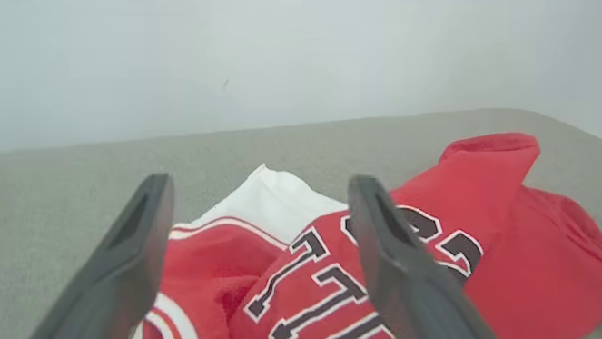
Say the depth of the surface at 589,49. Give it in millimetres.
1045 mm
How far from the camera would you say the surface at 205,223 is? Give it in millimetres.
302 mm
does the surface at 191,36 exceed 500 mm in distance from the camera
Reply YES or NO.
YES
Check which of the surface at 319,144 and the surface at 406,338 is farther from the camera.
the surface at 319,144
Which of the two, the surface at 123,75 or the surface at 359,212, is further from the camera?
the surface at 123,75
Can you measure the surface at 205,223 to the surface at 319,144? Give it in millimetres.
240 mm
